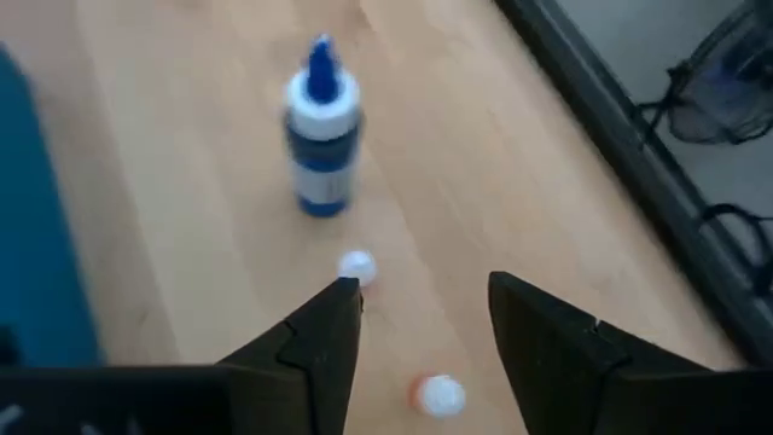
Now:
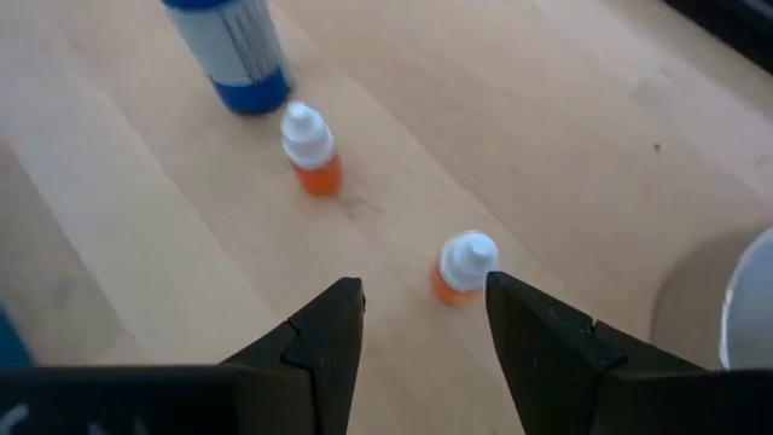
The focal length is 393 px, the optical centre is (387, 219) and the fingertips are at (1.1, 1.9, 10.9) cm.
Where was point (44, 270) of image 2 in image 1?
[131, 294]
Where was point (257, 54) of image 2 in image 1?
[339, 190]
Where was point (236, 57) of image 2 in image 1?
[325, 191]
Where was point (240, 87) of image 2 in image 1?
[317, 204]
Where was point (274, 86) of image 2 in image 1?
[340, 205]
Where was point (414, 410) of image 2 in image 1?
out of view
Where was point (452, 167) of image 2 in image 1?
[450, 305]
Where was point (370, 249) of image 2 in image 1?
[374, 355]
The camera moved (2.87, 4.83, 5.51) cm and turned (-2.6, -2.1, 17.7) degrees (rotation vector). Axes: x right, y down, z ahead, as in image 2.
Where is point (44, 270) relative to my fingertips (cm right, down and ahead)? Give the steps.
Same point in image 1: (131, 294)
Lens distortion: small
With the camera's turn undone = (131, 294) rotated by (2.6, 2.1, -17.7) degrees = (184, 344)
Shift in x = 184 − 44 = 140 px
Pixels from centre = 184 − 387 = -203 px
Depth = (focal length × move right − pixels from centre × move ahead) ÷ shift = (393 × 2.87 − (-203) × 5.51) ÷ 140 = (1127.91 − (-1118.53)) ÷ 140 = 2246.44 ÷ 140 = 16.0 cm
Right of the camera ≈ -14.2 cm
Down from the camera ≈ 2.1 cm
Offset = (right, down, depth) − fingertips = (-14.2, 2.1, 16.0) − (1.1, 1.9, 10.9) = (-15.3, 0.2, 5.1) cm
Between the fingers? no
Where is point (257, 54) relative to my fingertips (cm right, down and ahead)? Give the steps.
Same point in image 1: (339, 190)
Lens distortion: small
With the camera's turn undone = (339, 190) rotated by (2.6, 2.1, -17.7) degrees = (344, 186)
Shift in y = 186 − 54 = 132 px
Pixels from centre = 186 − 219 = -33 px
Depth = (focal length × move down − pixels from centre × move ahead) ÷ shift = (393 × 4.83 − (-33) × 5.51) ÷ 132 = (1898.19 − (-181.83)) ÷ 132 = 2080.02 ÷ 132 = 15.8 cm
Right of the camera = (x − centre x) × depth ÷ focal length = (257 − 387) × 15.8 ÷ 393 = -5.2 cm
Down from the camera = (y − centre y) × depth ÷ focal length = (54 − 219) × 15.8 ÷ 393 = -6.6 cm
Offset = (right, down, depth) − fingertips = (-5.2, -6.6, 15.8) − (1.1, 1.9, 10.9) = (-6.3, -8.5, 4.9) cm
Between the fingers? no
